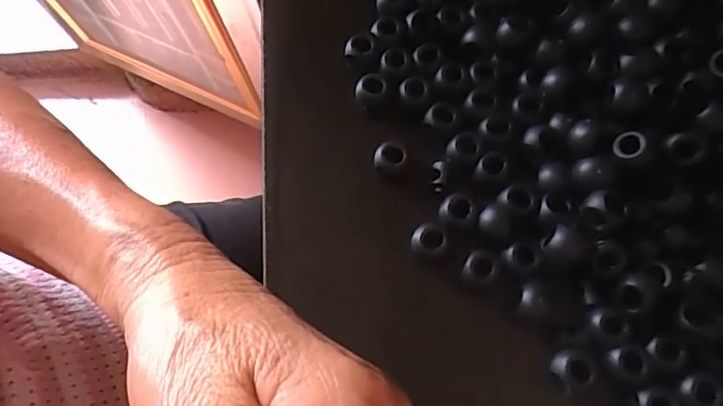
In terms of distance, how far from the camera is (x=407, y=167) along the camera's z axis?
0.712 ft

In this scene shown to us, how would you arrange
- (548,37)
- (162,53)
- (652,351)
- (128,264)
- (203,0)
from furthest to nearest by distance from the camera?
1. (162,53)
2. (203,0)
3. (548,37)
4. (652,351)
5. (128,264)

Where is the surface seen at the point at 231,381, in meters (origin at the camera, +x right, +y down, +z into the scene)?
(-0.031, 0.043, 0.125)

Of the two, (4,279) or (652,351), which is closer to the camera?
(652,351)

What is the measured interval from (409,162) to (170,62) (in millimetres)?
759

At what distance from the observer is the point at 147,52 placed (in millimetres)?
871

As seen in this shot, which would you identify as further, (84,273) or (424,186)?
(424,186)

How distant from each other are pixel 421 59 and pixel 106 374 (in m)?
0.238

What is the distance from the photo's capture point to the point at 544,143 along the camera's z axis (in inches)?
8.18

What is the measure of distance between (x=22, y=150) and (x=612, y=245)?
0.729ft

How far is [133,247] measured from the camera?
16.7 centimetres

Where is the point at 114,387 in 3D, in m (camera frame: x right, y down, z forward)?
(-0.137, 0.102, 0.290)

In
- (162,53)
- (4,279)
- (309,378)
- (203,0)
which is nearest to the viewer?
(309,378)

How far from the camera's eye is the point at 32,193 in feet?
0.633

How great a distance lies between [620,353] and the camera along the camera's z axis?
184mm

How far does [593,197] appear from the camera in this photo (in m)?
0.188

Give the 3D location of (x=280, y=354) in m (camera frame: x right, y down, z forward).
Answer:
(-0.020, 0.038, 0.130)

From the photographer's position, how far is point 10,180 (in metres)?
0.197

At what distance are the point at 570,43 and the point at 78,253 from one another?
0.203 meters

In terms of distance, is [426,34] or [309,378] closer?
[309,378]

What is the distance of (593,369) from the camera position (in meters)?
0.180

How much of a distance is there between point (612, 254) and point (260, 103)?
72.1 cm
